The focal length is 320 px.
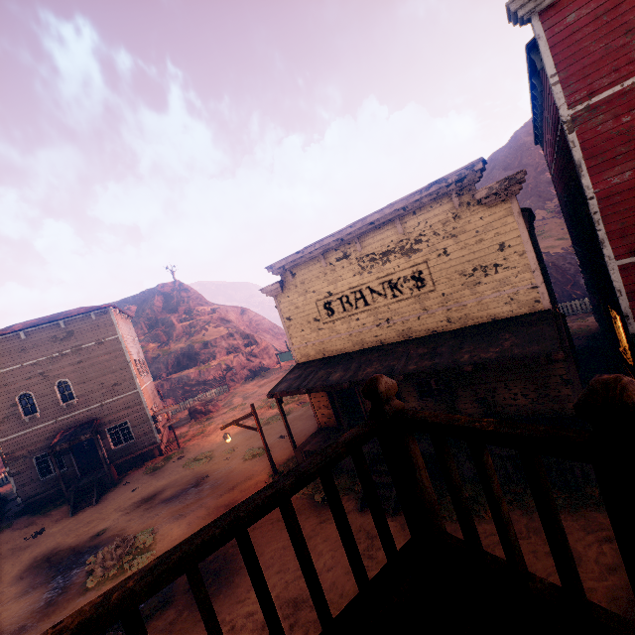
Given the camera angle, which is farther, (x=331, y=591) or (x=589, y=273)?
(x=589, y=273)

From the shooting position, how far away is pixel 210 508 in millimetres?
13203

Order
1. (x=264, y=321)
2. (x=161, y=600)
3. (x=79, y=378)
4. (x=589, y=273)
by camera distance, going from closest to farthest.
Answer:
(x=161, y=600), (x=589, y=273), (x=79, y=378), (x=264, y=321)

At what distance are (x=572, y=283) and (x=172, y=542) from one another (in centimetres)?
3084

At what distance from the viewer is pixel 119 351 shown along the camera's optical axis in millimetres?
21969

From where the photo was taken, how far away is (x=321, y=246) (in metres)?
12.6

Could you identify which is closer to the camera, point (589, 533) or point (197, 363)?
point (589, 533)

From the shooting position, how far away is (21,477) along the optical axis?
19406mm

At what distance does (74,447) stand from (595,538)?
109 feet

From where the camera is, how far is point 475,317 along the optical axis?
1020cm

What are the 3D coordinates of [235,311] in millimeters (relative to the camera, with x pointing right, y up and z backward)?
(-16983, 1338, -65875)

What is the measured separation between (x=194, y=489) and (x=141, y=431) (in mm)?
9028

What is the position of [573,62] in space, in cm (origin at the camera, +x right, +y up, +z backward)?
(628, 626, -778)

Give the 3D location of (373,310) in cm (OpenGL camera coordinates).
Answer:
(215, 29, -1220)

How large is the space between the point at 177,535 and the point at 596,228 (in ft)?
55.4

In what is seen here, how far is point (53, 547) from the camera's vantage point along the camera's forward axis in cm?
1447

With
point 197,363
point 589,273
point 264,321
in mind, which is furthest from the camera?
point 264,321

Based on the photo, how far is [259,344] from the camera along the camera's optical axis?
48.1 meters

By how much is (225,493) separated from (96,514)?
8.11m

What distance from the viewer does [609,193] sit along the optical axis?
7930 mm

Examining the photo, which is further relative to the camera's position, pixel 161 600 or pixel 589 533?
pixel 161 600

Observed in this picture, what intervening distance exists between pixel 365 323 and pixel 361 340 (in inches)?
29.3

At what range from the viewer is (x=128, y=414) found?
859 inches
